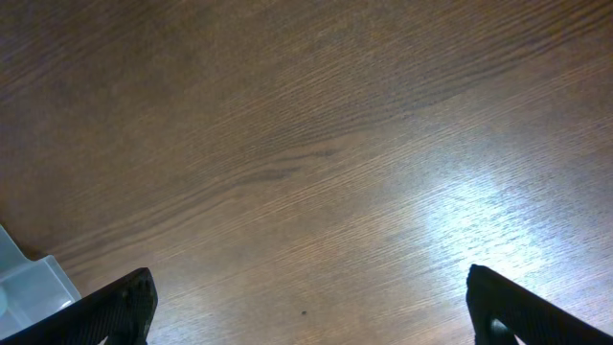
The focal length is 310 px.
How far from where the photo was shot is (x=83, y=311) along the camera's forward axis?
0.229 feet

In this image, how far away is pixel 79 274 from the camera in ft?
1.073

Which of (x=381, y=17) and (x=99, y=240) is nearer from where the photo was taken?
(x=381, y=17)

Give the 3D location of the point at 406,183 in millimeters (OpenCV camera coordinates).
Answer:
(95, 11, 287)

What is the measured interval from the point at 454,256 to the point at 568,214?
110 mm

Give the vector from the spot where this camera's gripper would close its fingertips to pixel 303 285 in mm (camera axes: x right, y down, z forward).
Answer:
(0, 82, 224)

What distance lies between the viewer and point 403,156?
0.281 meters

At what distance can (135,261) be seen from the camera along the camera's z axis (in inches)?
12.61

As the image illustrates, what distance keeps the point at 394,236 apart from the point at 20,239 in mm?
382

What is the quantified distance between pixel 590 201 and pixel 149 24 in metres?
0.424

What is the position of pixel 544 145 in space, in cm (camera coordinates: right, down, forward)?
(21.3, -2.3, 27.3)

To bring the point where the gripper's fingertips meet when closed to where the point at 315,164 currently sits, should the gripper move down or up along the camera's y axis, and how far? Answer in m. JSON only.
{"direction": "up", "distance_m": 0.041}

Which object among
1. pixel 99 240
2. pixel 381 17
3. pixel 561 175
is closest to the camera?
pixel 381 17

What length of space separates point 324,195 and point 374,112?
0.290ft

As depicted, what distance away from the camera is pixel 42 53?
27.1cm

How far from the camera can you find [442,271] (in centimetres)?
30.8

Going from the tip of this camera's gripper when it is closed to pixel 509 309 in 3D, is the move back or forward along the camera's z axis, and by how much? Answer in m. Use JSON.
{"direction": "back", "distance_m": 0.023}

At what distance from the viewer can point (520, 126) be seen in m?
0.269

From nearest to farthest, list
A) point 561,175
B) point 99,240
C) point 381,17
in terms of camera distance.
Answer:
point 381,17 < point 561,175 < point 99,240

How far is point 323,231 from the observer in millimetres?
303

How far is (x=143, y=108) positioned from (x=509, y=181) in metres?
0.340

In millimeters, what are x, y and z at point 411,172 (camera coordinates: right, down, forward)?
(99, 2, 284)

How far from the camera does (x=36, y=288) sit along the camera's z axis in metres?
0.329

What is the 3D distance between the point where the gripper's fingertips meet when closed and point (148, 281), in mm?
48

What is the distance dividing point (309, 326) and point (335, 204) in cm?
14.2

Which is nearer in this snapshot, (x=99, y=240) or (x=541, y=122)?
(x=541, y=122)

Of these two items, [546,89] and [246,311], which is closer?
[546,89]
